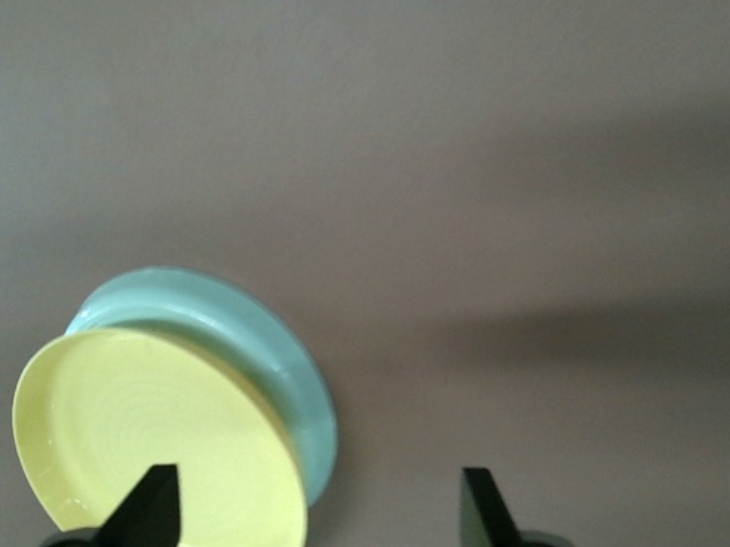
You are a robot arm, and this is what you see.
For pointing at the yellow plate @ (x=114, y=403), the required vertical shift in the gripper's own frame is down.
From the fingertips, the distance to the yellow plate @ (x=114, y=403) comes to 20.2 cm.
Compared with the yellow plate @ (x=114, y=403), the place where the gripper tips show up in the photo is lower.
